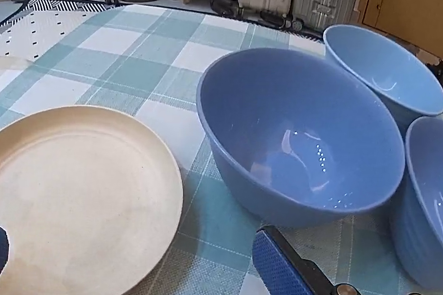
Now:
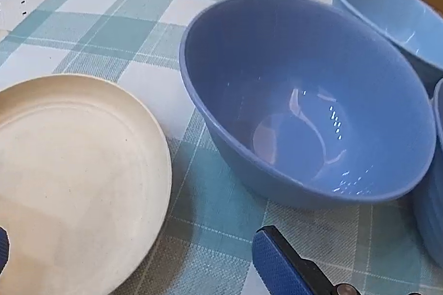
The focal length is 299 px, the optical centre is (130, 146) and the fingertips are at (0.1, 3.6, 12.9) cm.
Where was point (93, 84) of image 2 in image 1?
[113, 116]
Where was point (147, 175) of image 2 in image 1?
[160, 196]
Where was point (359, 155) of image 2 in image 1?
[341, 182]
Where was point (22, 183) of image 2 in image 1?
[44, 198]
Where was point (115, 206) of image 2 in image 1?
[130, 221]
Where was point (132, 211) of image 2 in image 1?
[145, 226]
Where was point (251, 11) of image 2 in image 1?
[255, 62]
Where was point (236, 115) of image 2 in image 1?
[238, 151]
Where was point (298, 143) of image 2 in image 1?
[288, 175]
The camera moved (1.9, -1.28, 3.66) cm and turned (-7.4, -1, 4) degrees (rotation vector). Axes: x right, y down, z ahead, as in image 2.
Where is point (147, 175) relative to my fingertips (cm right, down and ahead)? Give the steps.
Same point in image 1: (160, 196)
Lens distortion: small
Without the rotation = (160, 196) rotated by (7.4, 1, -4) degrees = (167, 155)
Parallax in x = 167 - 147 = 20 px
Pixels from centre = 167 - 130 = 37 px
Depth = (focal length * move right - pixels from centre * move ahead) / parallax = (299 * 1.9 - 37 * 3.66) / 20 = (568.1 - 135.42) / 20 = 432.68 / 20 = 21.6 cm
Right of the camera = (x - centre x) * depth / focal length = (147 - 130) * 21.6 / 299 = 1.2 cm
Down from the camera = (y - centre y) * depth / focal length = (175 - 146) * 21.6 / 299 = 2.1 cm
From the fingertips = (right, down, depth) - fingertips = (1.2, 2.1, 21.6) - (0.1, 3.6, 12.9) = (1.1, -1.5, 8.7) cm
Between the fingers? no
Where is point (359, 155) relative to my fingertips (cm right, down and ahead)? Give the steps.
Same point in image 1: (341, 182)
Lens distortion: too large to triangulate
Depth ~ 17.5 cm
Right of the camera ~ 17.2 cm
Down from the camera ~ 0.6 cm
From the fingertips = (right, down, depth) - fingertips = (17.2, 0.6, 17.5) - (0.1, 3.6, 12.9) = (17.1, -3.0, 4.6) cm
Between the fingers? no
